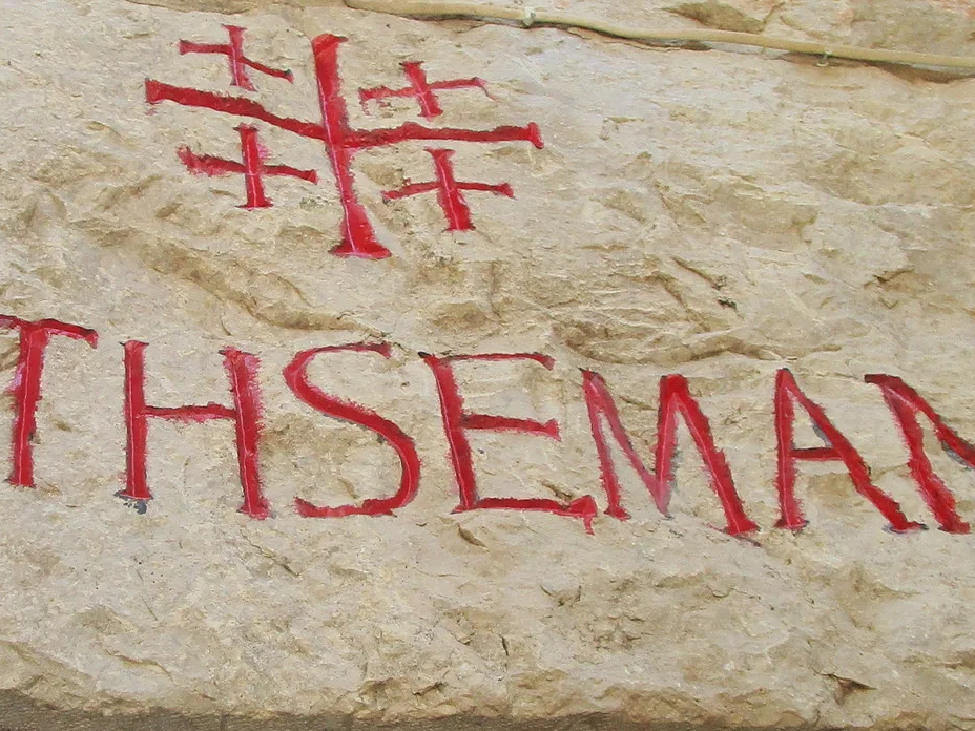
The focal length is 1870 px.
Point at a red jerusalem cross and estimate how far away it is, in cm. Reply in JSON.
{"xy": [335, 137], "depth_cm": 128.5}
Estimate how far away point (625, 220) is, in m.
1.24
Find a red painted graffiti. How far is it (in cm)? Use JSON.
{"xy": [400, 446], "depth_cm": 107.6}
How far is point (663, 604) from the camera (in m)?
1.02
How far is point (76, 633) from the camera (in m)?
0.96
